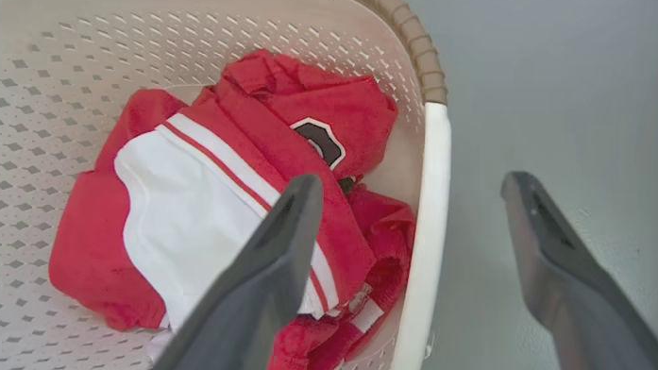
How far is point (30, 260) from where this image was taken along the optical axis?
1.066 feet

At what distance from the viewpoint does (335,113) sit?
0.887ft

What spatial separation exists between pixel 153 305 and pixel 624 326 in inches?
11.75

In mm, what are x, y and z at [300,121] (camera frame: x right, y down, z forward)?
(-15, -38, 276)

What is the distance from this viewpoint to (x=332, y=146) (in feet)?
0.90

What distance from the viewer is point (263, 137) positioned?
274 millimetres

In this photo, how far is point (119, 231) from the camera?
29.6cm

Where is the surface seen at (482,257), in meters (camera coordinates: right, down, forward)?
(0.102, 0.048, 0.299)

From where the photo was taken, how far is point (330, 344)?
280mm

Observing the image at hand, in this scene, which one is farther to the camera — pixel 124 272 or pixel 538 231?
pixel 124 272

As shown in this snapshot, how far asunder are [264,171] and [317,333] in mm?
96

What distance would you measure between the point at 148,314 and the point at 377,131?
0.19 meters

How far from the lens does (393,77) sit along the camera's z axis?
0.26 meters

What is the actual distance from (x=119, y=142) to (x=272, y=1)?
0.15 metres

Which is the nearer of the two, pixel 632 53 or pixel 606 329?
pixel 606 329

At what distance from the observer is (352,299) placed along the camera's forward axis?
11.84 inches

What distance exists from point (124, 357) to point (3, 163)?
0.454 ft

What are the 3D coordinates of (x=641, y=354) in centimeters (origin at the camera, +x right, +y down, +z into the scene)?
(4.4, 2.4, 6.0)

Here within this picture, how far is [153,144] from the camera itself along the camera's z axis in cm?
28.3

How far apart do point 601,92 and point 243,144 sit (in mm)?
232

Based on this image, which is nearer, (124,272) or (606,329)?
(606,329)
